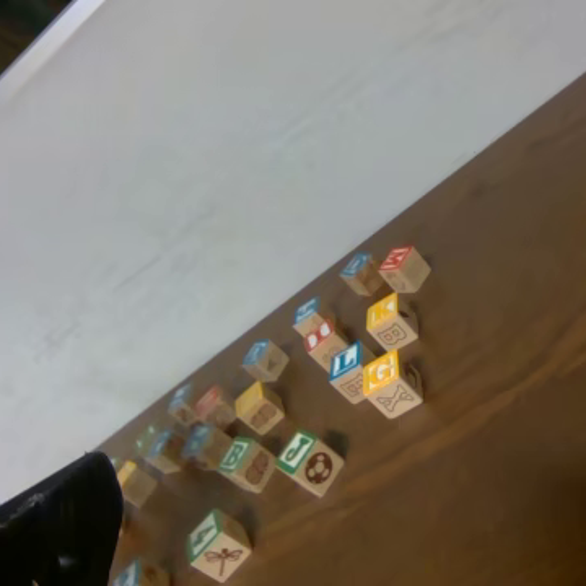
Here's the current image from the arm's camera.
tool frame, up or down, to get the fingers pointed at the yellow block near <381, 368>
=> Down
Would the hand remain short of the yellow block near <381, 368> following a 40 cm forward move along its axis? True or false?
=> False
